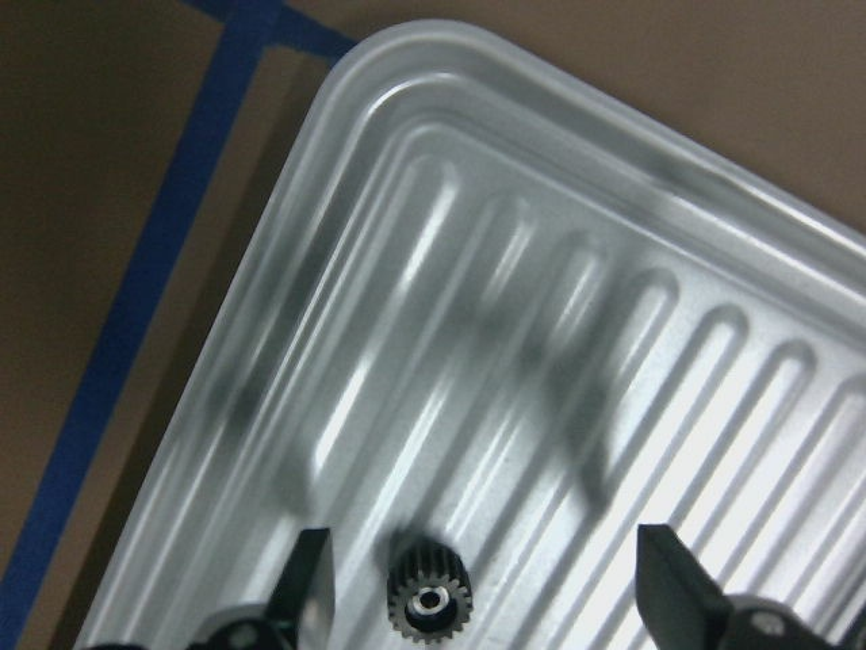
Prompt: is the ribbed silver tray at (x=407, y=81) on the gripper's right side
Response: no

